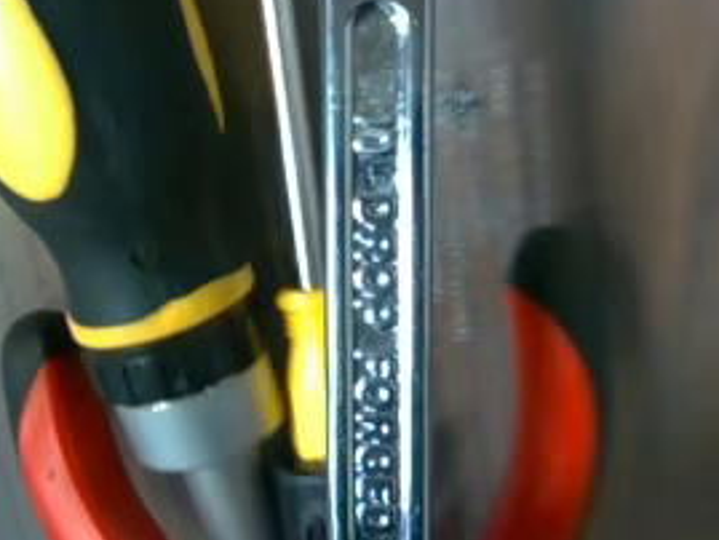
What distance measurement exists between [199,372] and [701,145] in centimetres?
7.3

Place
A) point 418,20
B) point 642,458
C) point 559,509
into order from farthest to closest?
1. point 642,458
2. point 559,509
3. point 418,20

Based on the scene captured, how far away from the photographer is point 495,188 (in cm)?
12.2

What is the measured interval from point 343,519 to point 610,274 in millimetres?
59

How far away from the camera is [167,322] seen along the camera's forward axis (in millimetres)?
104

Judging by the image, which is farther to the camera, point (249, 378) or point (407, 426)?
point (249, 378)

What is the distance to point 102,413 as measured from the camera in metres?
0.121

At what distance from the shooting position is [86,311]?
0.346 ft

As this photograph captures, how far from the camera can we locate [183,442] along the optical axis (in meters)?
0.107

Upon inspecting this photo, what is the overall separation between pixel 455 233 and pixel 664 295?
31mm

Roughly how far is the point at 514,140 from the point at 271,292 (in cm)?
3.9

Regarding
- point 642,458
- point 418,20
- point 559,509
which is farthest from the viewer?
point 642,458

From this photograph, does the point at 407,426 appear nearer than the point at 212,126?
Yes

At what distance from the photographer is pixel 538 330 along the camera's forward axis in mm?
109

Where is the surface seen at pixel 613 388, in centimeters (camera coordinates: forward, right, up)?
(12.7, 3.8, -1.8)

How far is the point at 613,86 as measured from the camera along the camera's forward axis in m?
0.117

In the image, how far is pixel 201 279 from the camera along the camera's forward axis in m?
0.105

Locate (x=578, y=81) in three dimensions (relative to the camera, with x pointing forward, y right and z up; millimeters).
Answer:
(117, 29, 25)

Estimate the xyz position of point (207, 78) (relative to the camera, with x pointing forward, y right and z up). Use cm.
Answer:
(10.7, -1.8, 2.3)

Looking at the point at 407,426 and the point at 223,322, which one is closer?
the point at 407,426

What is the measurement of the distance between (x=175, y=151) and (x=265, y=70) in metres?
0.022

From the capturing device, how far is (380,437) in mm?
83

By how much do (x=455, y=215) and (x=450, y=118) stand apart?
0.013 meters
